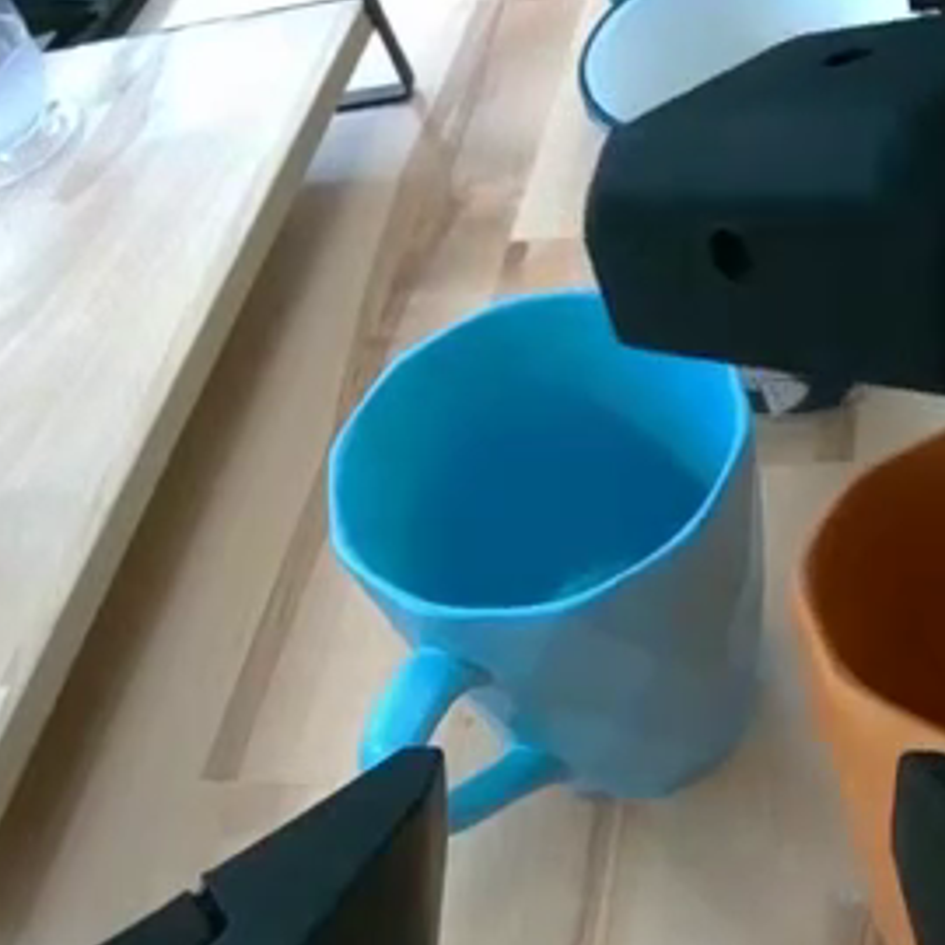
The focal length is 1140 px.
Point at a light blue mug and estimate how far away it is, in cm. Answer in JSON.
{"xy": [544, 537], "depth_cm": 29.9}
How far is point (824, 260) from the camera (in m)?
0.11
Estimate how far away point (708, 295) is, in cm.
12.4
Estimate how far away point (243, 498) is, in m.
0.38
